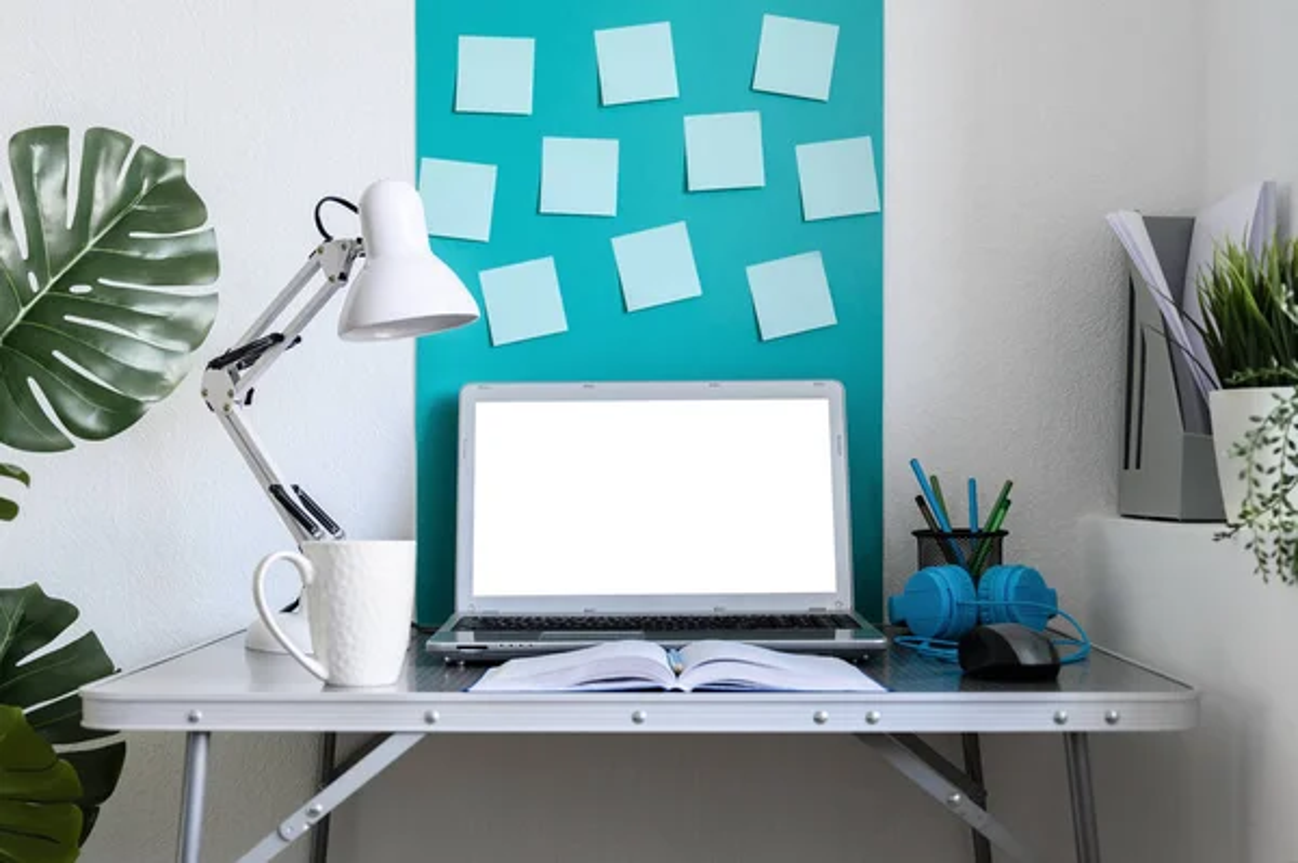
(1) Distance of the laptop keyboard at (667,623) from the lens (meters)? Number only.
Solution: 1.94
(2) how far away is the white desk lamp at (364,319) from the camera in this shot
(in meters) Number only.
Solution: 1.72
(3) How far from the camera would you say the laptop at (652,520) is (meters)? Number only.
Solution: 2.00
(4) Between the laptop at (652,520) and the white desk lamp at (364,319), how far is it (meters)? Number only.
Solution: 0.41
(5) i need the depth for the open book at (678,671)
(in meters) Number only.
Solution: 1.69
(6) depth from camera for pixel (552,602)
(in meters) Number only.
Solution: 1.98
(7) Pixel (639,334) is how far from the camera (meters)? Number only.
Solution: 2.10
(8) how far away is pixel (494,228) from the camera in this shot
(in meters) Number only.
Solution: 2.11
